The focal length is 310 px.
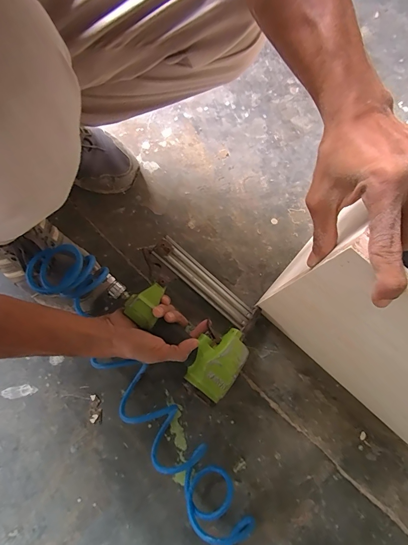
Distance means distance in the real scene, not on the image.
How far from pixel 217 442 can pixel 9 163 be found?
484mm

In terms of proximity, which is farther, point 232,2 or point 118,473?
point 118,473

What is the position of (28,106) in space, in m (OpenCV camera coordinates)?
(-0.083, -0.079, 0.148)

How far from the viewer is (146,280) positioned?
55.0cm

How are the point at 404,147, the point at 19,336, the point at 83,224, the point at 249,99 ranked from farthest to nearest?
the point at 249,99 → the point at 83,224 → the point at 19,336 → the point at 404,147

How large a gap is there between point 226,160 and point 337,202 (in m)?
0.396

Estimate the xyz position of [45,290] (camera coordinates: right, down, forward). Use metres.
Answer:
(-0.212, 0.024, 0.418)

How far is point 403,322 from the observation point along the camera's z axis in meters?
0.246

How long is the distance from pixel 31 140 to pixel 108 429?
0.462 metres

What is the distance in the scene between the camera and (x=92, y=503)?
466 mm

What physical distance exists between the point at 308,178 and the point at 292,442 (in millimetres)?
470

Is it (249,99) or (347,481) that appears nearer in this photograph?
(347,481)

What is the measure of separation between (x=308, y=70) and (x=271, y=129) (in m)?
0.383

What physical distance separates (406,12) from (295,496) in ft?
3.324

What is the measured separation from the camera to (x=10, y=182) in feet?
0.528

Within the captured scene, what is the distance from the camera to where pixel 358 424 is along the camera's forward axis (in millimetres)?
508

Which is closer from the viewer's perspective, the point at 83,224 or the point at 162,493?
the point at 162,493

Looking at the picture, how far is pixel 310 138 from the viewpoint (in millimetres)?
629

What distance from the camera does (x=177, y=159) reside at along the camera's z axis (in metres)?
0.600

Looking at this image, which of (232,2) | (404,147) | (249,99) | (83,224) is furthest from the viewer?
(249,99)

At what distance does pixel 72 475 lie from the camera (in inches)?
18.62

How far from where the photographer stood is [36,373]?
499 mm

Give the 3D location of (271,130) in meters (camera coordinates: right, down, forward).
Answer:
(0.135, -0.284, 0.627)
